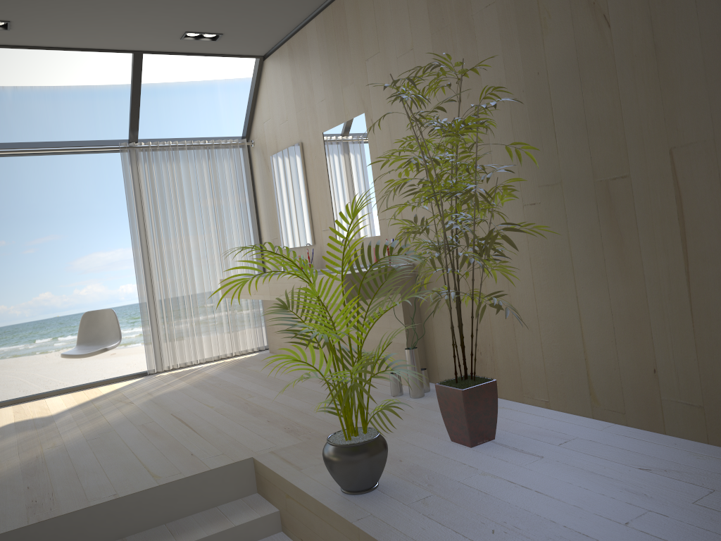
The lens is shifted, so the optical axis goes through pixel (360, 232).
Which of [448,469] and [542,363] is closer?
[448,469]

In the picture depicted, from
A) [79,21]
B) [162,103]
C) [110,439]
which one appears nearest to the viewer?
[110,439]

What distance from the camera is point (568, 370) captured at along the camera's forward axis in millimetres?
3009

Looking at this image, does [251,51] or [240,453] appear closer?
[240,453]

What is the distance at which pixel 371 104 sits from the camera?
426 centimetres

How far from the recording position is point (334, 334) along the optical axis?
219cm

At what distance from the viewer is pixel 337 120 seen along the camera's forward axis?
4.68 m

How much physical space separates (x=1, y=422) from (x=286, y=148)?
3.02 meters

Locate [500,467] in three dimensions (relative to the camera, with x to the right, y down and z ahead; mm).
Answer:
(558, 930, 2474)

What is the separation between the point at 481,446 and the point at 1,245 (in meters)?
14.3

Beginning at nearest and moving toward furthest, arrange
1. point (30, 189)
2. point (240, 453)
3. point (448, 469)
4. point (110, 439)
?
point (448, 469)
point (240, 453)
point (110, 439)
point (30, 189)

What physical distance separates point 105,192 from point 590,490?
582 inches

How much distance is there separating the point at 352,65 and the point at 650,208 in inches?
98.3

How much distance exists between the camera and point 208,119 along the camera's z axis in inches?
626

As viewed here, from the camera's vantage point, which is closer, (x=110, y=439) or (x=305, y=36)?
(x=110, y=439)

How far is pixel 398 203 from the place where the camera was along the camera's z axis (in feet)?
13.5

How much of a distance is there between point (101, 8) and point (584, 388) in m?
3.84

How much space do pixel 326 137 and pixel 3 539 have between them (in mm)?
3309

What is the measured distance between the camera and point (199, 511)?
2843 millimetres

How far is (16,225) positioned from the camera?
1424 cm

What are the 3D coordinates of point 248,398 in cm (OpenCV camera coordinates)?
(-76, 112, 423)

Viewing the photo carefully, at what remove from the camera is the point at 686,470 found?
87.7 inches

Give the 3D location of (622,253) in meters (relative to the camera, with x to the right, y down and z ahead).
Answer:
(1.13, 0.09, 2.69)
